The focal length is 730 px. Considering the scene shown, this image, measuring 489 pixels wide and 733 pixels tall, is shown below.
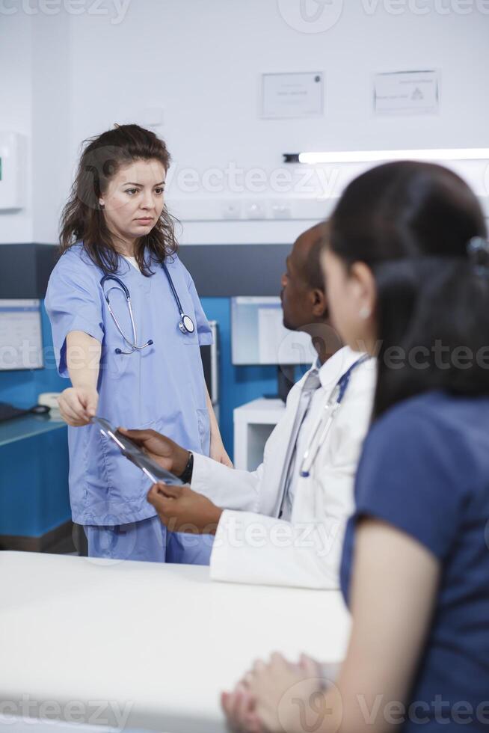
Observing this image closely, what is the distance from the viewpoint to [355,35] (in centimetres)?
284

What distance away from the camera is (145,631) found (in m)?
0.82

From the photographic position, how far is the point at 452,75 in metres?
2.81

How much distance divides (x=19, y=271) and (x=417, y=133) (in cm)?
164

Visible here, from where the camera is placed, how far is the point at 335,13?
2855 millimetres

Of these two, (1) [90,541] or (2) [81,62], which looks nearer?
(1) [90,541]

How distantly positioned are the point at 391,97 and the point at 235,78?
2.05 ft

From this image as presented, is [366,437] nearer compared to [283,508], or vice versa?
[366,437]

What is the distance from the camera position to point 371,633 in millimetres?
505

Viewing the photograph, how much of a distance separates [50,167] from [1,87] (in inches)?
13.5

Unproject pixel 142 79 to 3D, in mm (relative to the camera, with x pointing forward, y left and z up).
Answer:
(2971, 416, 1170)

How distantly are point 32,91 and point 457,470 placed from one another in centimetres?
276

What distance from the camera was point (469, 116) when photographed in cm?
281

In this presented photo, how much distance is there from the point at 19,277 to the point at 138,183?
142 centimetres

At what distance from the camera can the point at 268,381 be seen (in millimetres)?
3016

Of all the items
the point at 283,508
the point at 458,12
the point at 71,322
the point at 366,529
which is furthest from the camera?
the point at 458,12

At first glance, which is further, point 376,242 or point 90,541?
point 90,541

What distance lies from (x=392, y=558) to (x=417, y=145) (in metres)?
2.61

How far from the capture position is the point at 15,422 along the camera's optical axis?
9.02 feet

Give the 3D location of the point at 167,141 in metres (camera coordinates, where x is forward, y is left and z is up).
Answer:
(2.96, 0.31, 0.91)

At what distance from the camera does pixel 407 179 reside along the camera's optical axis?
562mm

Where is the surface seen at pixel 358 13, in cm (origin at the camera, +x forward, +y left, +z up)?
(284, -45, 138)

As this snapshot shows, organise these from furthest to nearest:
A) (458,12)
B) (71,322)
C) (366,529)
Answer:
1. (458,12)
2. (71,322)
3. (366,529)
